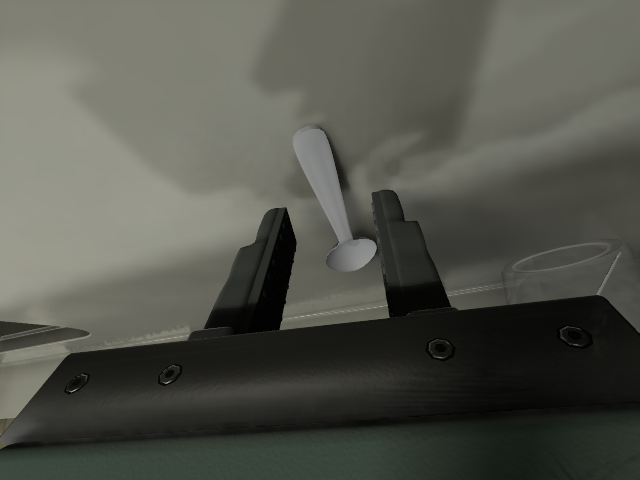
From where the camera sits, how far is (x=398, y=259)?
10.0 cm

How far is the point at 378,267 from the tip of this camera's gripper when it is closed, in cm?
14.8

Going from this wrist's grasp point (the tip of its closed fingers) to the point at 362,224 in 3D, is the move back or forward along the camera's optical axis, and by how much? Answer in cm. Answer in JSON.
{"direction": "forward", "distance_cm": 5.1}

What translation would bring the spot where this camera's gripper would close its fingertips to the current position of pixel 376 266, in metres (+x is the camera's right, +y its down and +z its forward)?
(0.042, 0.032, 0.133)

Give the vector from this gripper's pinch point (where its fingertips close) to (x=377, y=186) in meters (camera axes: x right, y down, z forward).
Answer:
(0.022, -0.016, 0.011)

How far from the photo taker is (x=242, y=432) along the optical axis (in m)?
0.052

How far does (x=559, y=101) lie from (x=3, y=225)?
0.824 ft

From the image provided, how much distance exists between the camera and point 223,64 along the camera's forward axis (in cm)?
9.4

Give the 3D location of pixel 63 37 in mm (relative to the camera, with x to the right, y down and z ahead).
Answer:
(-64, -50, 84)

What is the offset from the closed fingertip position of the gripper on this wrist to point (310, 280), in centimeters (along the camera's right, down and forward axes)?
(-1.4, 4.7, 15.7)

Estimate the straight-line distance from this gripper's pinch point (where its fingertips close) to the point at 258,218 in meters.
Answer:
0.051

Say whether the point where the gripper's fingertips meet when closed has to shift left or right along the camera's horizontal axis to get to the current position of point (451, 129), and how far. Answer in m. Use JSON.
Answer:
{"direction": "right", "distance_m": 0.045}

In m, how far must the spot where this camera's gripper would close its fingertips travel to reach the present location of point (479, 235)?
0.137

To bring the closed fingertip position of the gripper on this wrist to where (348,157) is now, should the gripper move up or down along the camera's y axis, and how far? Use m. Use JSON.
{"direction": "up", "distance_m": 0.025}

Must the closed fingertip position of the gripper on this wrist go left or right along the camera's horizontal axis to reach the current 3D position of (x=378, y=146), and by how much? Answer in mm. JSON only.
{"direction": "right", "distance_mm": 18}

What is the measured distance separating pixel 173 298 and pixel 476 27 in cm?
32.1

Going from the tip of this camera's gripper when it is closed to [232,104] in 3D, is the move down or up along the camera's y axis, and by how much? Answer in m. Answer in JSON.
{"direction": "up", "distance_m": 0.034}

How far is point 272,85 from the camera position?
103 mm

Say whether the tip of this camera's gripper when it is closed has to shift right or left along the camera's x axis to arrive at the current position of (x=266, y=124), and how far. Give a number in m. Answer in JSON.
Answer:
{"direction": "left", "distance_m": 0.024}

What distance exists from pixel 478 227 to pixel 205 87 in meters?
0.189
